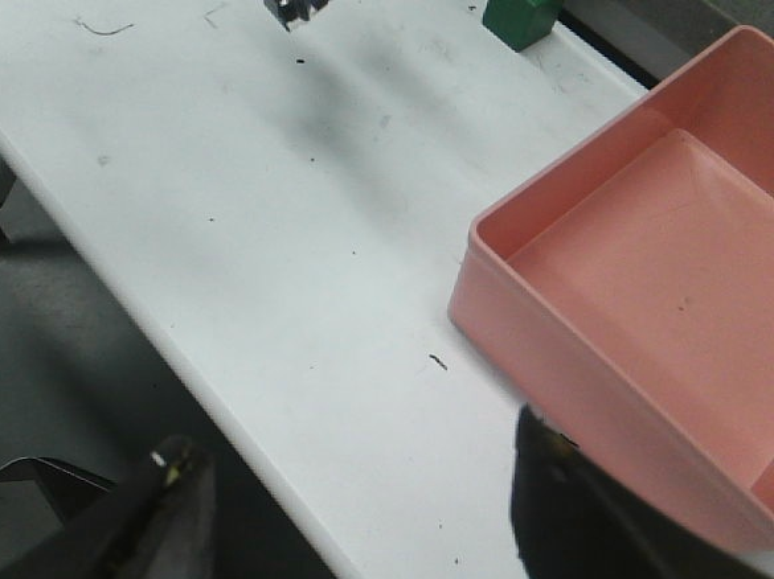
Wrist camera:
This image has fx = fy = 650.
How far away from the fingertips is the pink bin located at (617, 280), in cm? 42
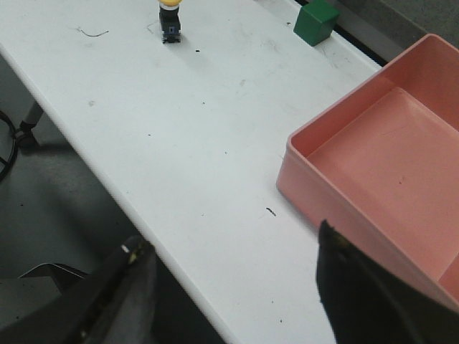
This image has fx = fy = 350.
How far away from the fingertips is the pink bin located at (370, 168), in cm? 42
